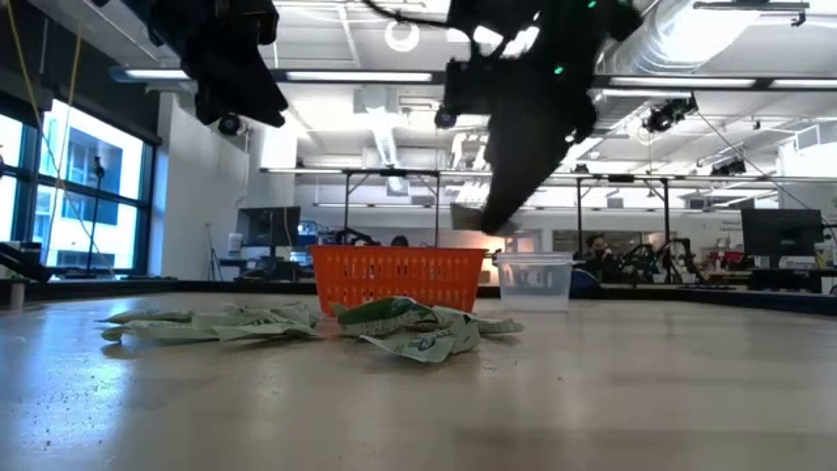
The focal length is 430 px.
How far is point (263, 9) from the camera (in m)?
0.427
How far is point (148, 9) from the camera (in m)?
0.382
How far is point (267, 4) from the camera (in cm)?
42.9
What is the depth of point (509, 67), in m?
0.344
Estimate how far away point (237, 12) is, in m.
0.380
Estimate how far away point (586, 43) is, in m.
0.334
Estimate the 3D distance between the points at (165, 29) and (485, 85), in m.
0.299
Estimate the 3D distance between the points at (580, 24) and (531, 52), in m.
0.042
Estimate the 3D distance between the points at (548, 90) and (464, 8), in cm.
13.2
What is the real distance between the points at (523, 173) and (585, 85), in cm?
8.4
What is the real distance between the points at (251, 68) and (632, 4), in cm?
33.0
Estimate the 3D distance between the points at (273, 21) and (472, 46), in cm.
24.5
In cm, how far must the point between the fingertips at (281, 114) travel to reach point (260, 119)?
2.7
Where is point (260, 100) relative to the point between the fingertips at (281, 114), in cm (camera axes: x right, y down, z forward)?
-2.7, -1.9, 1.7
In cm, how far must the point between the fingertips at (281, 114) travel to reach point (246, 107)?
4.0
